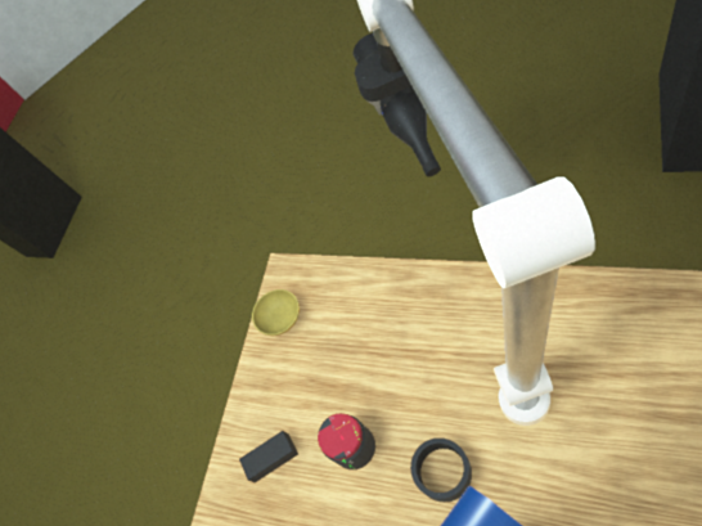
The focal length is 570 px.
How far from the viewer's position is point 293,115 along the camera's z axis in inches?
93.68

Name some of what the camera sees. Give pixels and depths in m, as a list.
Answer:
- bowl [275,313]: 1.183 m
- box [268,457]: 1.008 m
- jar [346,441]: 0.916 m

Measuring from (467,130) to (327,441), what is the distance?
602 millimetres

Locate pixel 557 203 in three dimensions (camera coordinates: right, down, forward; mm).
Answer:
(143, -41, 396)

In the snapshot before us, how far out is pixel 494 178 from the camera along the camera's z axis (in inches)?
17.61

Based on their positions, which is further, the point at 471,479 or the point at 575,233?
the point at 471,479

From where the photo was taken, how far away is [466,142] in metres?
0.495

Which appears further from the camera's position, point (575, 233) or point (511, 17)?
point (511, 17)

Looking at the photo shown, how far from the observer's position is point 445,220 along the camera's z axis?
1928mm

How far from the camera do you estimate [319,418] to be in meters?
1.050

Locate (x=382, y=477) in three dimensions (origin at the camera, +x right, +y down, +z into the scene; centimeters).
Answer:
(5.4, 36.5, 96.8)

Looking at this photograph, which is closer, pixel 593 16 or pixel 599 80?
pixel 599 80

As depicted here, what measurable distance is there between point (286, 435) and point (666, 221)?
1.332 metres

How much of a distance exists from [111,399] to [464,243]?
130.3cm

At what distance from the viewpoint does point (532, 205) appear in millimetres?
401

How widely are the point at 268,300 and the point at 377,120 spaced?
1251 millimetres

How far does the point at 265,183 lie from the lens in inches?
88.23

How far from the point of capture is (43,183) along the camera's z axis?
7.581 feet
